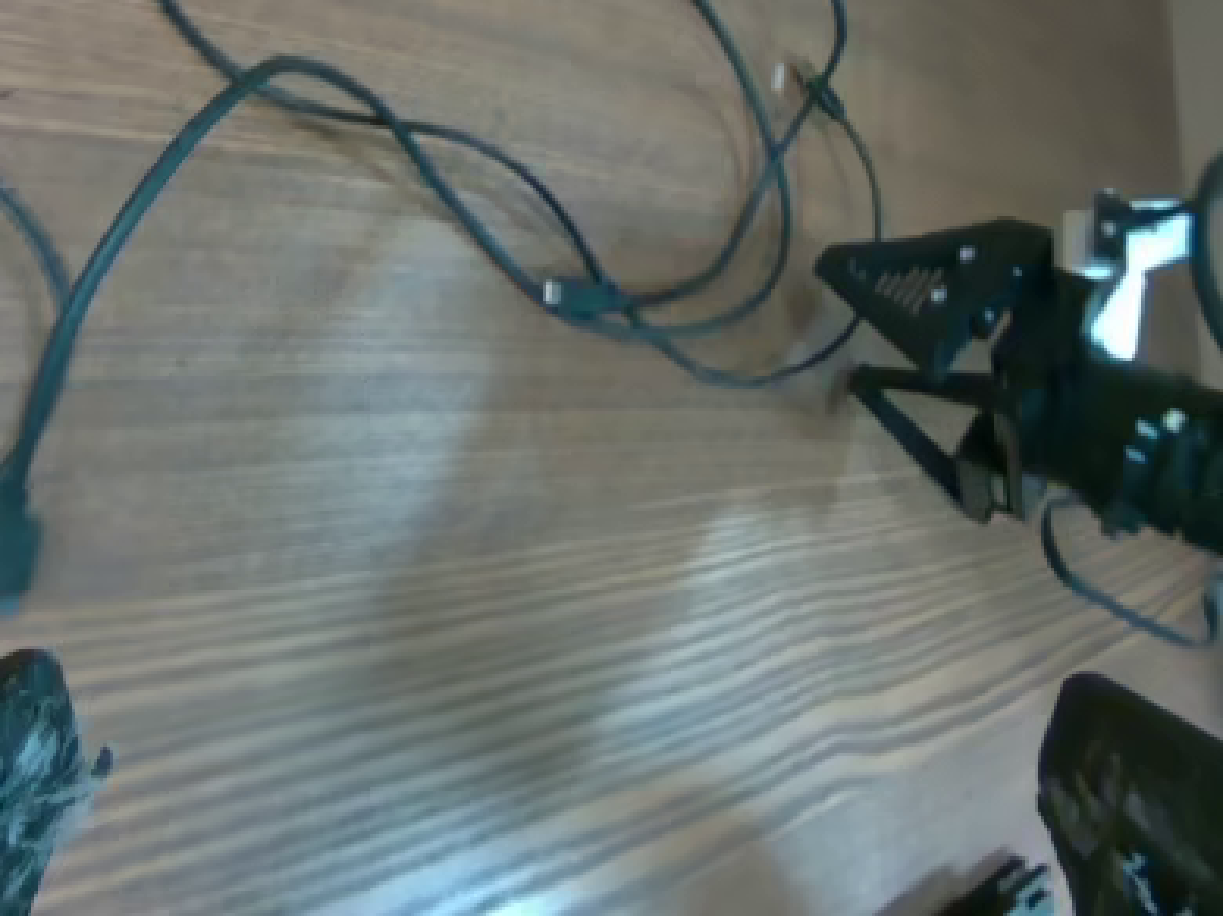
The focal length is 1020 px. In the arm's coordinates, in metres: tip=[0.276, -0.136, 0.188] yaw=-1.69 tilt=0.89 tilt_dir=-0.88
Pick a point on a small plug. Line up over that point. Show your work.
Small plug: at (1, 550)
Going straight down, the gripper lands at: (26, 577)
Gap right in the image ≈ -0.006 m
Gap up in the image ≈ 0.006 m
Image right, in the arm's axes = (cos(yaw), sin(yaw)) = (cos(-1.69), sin(-1.69)) = (-0.119, -0.993)
Image up, in the arm's axes = (-sin(yaw), cos(yaw)) = (0.993, -0.119)
Move = gap right × image right + gap up × image up = -0.006 × (-0.119, -0.993) + 0.006 × (0.993, -0.119) = (0.007, 0.005) m
New position = tip + move = (0.276, -0.136) + (0.007, 0.005) = (0.283, -0.131) m
Distance to move = √(0.007² + 0.005²) = 0.009 m
Lined up already (within 0.02 m)? 0.009 < 0.02, so yes
